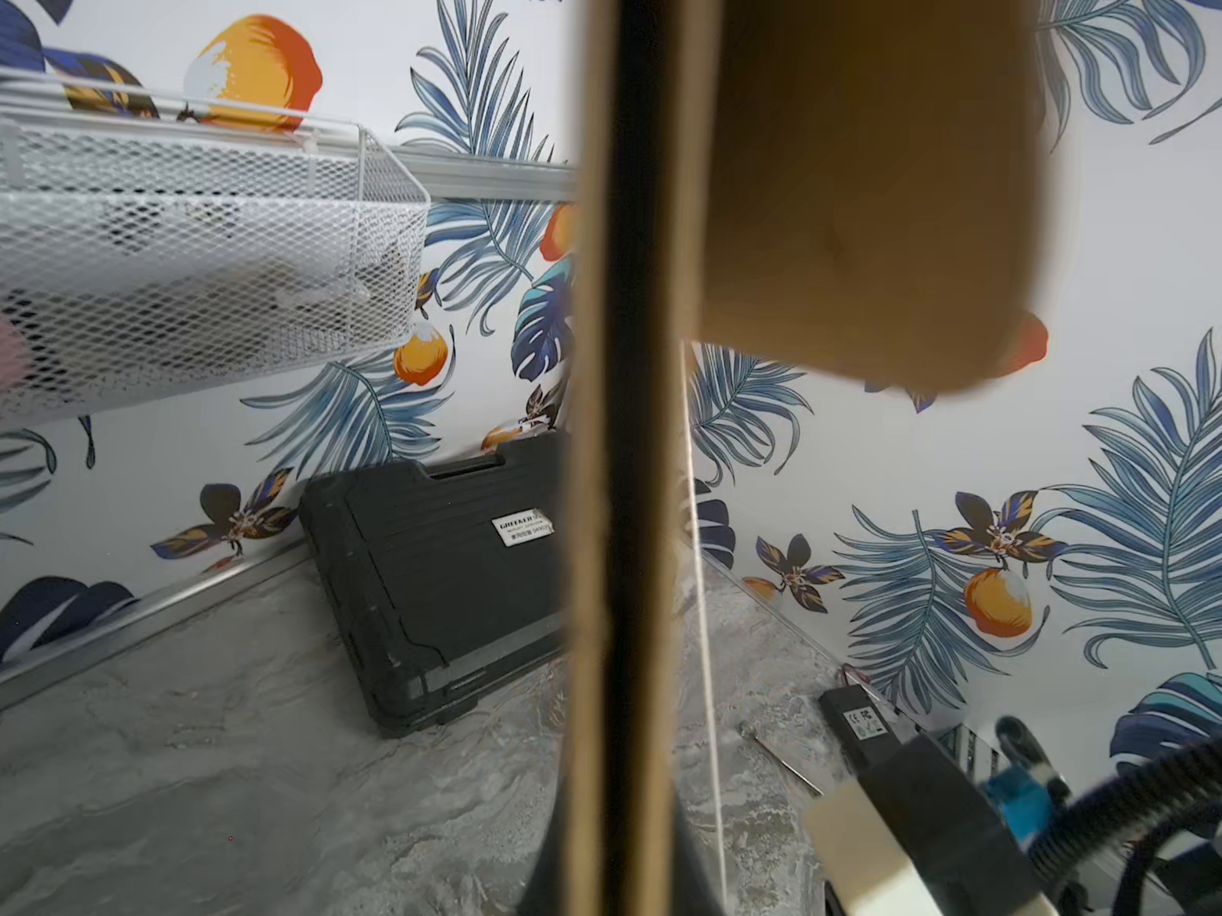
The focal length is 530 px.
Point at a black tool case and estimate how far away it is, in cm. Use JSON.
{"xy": [443, 594], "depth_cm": 51.9}
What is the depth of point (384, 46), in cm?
41.1
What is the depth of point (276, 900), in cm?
37.4
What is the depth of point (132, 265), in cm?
24.9
